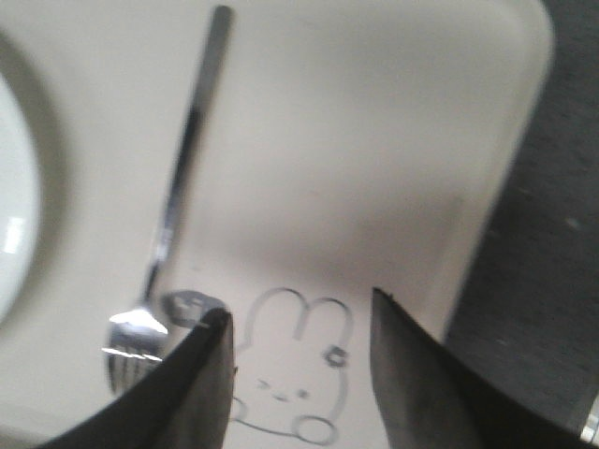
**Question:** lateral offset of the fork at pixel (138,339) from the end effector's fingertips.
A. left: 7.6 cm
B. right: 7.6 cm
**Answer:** A

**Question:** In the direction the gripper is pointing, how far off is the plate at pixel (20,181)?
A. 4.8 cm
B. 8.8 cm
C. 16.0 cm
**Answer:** B

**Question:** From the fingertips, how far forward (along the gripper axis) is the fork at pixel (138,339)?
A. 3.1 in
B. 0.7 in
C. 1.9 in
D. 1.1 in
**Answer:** A

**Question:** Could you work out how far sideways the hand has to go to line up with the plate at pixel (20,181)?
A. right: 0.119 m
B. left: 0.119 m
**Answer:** B

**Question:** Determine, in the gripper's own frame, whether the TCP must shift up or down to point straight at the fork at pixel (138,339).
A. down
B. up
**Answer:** A

